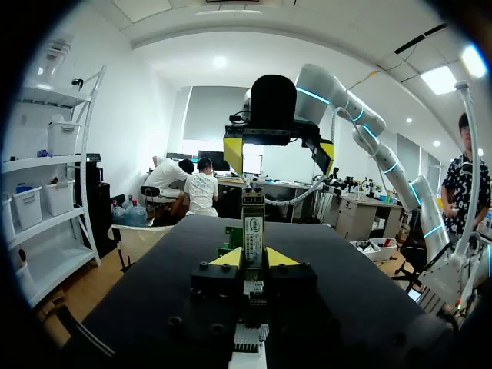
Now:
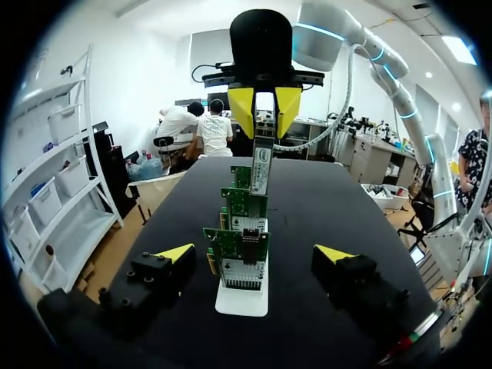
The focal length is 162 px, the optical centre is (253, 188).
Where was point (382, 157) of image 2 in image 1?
[367, 212]
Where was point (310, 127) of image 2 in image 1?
[295, 190]
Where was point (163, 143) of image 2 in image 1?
[149, 193]
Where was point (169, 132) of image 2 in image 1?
[157, 182]
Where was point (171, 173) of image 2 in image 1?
[154, 225]
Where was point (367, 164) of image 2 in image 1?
[353, 221]
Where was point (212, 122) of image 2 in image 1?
[199, 180]
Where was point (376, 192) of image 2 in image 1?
[363, 248]
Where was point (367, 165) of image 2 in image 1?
[352, 223]
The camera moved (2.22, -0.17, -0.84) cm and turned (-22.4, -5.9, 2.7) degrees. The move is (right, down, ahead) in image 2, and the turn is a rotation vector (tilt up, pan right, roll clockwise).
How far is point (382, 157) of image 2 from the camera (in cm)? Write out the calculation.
Same point in image 1: (367, 212)
Lens distortion: too large to triangulate
Depth by eye ≈ 150.7 cm
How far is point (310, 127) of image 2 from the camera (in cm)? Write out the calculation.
Same point in image 1: (295, 190)
Lens distortion: too large to triangulate
Depth by eye ≈ 248.1 cm
